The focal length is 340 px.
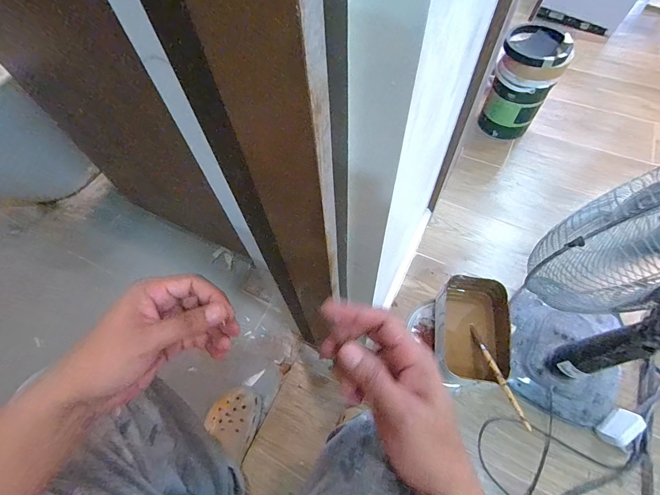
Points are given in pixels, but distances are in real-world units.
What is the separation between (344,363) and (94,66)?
1.058 meters

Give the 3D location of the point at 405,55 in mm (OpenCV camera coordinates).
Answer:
(40, -101, 177)

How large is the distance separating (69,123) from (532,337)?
1367mm

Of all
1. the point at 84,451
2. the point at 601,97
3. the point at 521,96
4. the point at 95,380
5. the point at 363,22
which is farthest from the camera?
the point at 601,97

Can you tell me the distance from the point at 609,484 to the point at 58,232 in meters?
1.602

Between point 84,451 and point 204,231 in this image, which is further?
point 204,231

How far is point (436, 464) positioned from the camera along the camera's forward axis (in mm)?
230

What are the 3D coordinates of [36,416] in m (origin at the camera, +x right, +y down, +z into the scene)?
(-0.205, 0.118, 0.234)

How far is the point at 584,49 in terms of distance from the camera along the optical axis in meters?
1.472

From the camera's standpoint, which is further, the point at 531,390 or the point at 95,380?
the point at 531,390

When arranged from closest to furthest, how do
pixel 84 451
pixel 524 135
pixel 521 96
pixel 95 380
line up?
pixel 95 380 → pixel 84 451 → pixel 521 96 → pixel 524 135

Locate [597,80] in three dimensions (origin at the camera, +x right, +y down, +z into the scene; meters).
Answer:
(1.119, -0.700, 1.402)

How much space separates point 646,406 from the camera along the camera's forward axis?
2.390ft

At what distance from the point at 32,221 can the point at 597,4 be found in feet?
7.955

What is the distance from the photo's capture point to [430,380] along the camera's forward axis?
0.247 meters

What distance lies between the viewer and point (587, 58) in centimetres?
146.3

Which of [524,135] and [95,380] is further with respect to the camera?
[524,135]

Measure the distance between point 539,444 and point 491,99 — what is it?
1.013 metres

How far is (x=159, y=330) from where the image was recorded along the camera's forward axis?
0.256 meters

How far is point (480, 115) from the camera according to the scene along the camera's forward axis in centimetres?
116.7

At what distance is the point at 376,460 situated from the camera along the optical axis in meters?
0.312

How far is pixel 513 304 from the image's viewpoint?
847 mm

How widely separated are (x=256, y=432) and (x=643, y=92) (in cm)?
185.1
